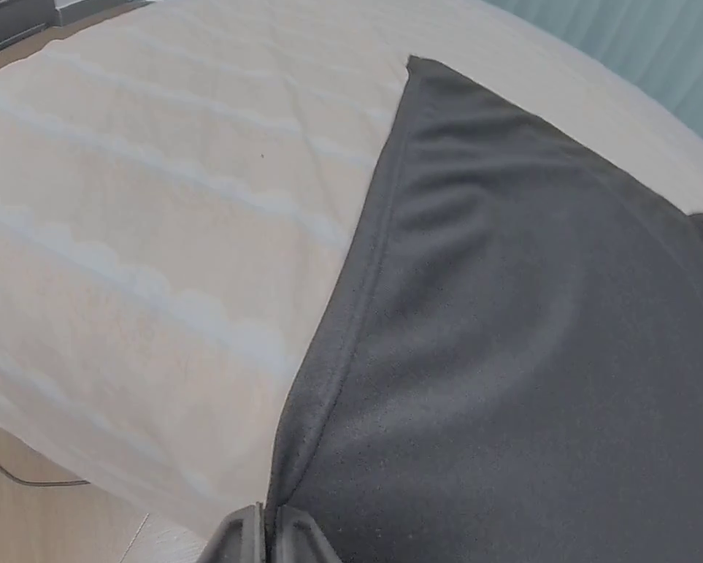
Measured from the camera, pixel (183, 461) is 136 mm away.
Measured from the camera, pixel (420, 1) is 712 mm away.
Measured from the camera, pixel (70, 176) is 168 mm away.
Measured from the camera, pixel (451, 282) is 193 mm away.
